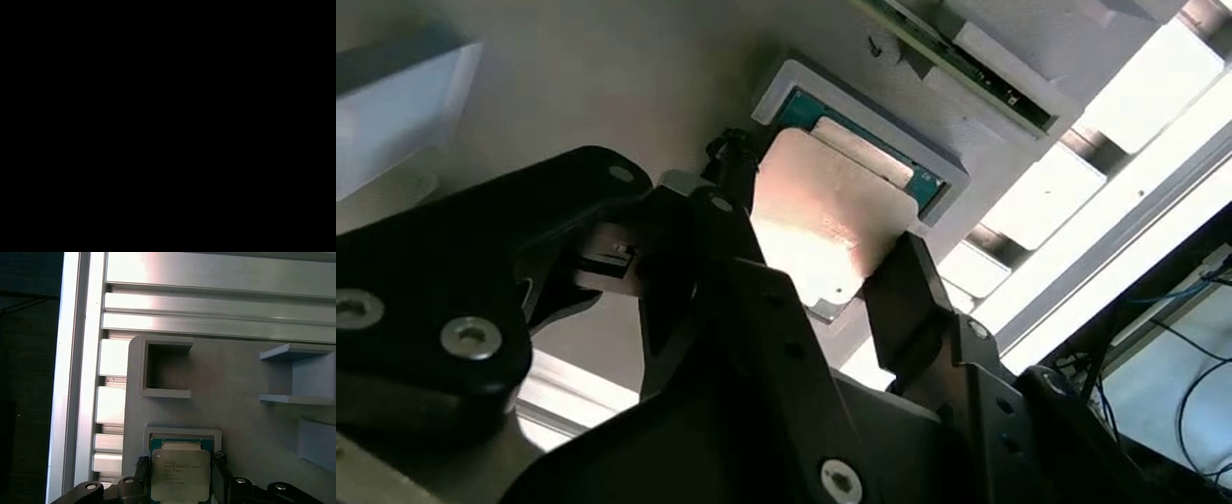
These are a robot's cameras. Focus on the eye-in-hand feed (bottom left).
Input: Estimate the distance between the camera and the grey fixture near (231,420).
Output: The camera is 16.8 centimeters from the grey fixture near (231,420).
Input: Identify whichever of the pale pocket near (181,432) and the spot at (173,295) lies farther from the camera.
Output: The spot at (173,295), by depth.
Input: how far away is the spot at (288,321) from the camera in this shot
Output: 17.7 centimeters or so.
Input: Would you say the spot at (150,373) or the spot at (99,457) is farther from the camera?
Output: The spot at (99,457).
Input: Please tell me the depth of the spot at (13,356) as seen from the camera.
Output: Approximately 100.1 centimeters.
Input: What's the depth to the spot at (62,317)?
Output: Around 17.4 centimeters.
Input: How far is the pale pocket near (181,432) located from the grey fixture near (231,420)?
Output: 4.3 centimeters or so.
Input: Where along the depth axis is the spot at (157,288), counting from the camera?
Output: The spot at (157,288) sits about 17.9 centimeters away.
